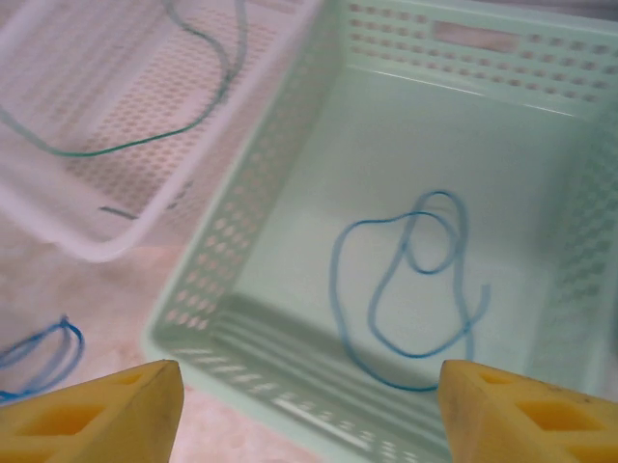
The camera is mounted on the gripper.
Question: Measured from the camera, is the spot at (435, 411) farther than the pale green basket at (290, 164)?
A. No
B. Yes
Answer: A

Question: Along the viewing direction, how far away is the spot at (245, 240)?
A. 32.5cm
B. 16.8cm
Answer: A

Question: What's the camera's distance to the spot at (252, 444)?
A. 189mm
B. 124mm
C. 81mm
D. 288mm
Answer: D

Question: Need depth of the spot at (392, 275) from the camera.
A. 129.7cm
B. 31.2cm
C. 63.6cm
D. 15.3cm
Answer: B

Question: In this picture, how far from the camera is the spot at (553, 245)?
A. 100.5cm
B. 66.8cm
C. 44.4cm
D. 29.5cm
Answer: D

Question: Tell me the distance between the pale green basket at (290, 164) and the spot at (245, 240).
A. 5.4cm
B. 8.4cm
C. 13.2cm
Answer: B

